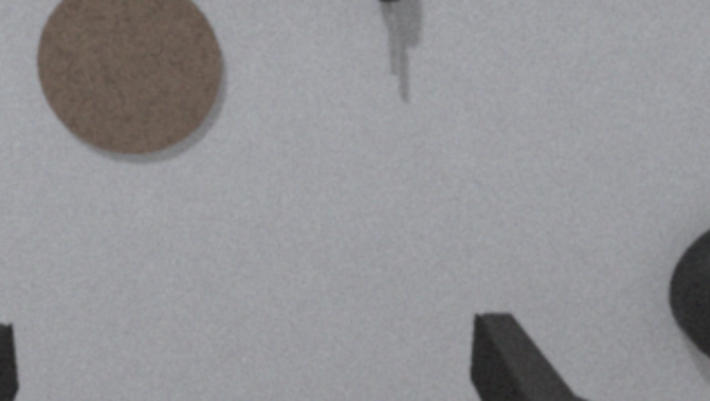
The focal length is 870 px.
**Please report the distance between the lens and the spot at pixel x=284, y=109. In centimetres, please.**
approximately 46.6 cm

**Work out how far the coaster at pixel x=128, y=63 is from the camera's viewpoint. In centimetres, please.**
approximately 44.3 cm

**Is it the case that the spot at pixel x=319, y=335 is closer to the camera than the spot at pixel x=9, y=121? Yes or no?**
no

**How far back from the lens is the spot at pixel x=85, y=331? In centimetres, please.**
approximately 50.5 cm

**Need depth of the spot at pixel x=312, y=181 from the camera. In centimetres, please.**
approximately 48.4 cm

**Could you estimate how far the spot at pixel x=439, y=181 is from the camera? In centimetres, please.**
approximately 49.2 cm

